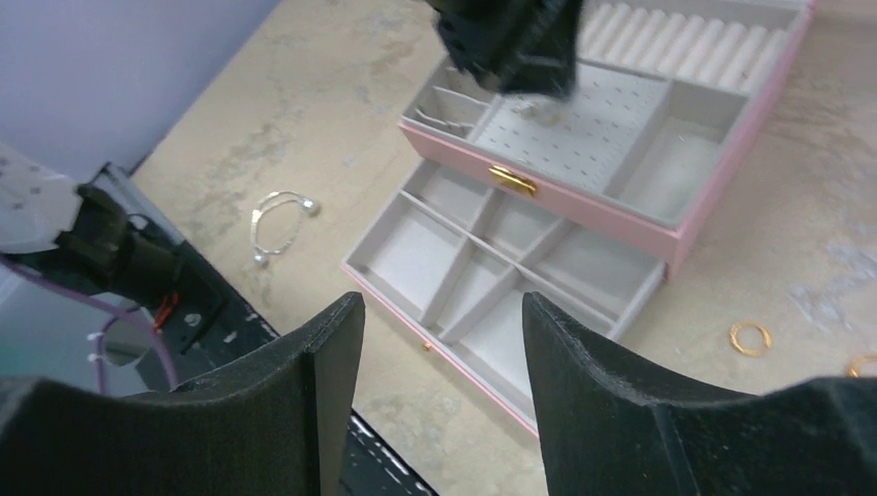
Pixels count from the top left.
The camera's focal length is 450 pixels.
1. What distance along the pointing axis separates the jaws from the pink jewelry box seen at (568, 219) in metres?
0.136 meters
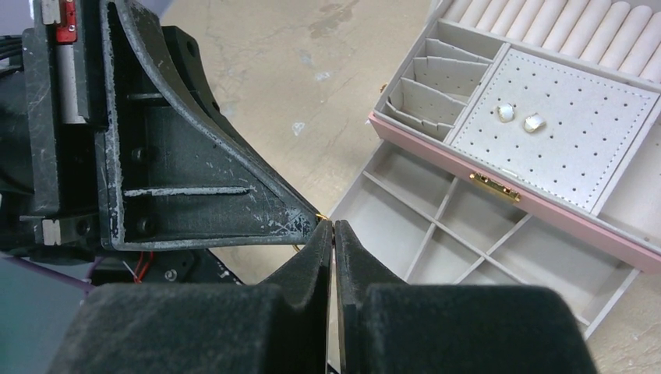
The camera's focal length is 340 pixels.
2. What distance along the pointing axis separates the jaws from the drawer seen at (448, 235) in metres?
0.078 meters
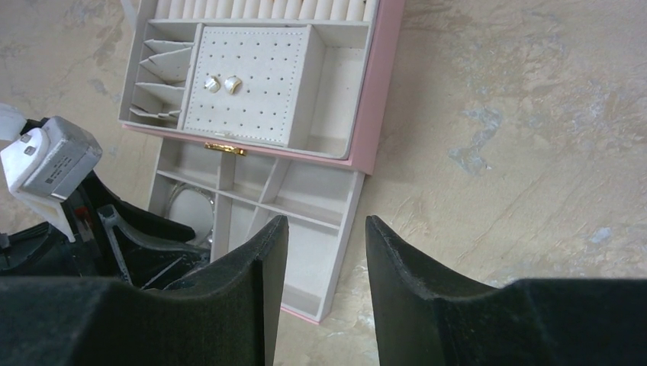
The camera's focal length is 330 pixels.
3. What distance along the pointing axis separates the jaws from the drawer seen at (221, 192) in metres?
0.117 meters
